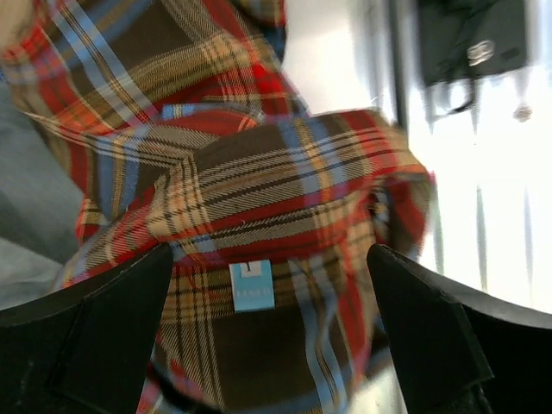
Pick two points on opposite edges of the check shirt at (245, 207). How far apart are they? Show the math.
Real size ≈ 20.0 cm
Edge pixels: (82, 207), (427, 207)
Apparent size = 427 − 82 = 345 px
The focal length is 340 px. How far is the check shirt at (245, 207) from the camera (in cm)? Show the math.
Depth = focal length × real size ÷ apparent size = 340 × 20.0 ÷ 345 = 19.7 cm
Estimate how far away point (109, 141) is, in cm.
16.5
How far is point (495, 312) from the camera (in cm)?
7.5
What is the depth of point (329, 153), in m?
0.15
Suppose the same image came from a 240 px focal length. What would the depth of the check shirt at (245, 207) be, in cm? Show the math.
Depth = focal length × real size ÷ apparent size = 240 × 20.0 ÷ 345 = 13.9 cm
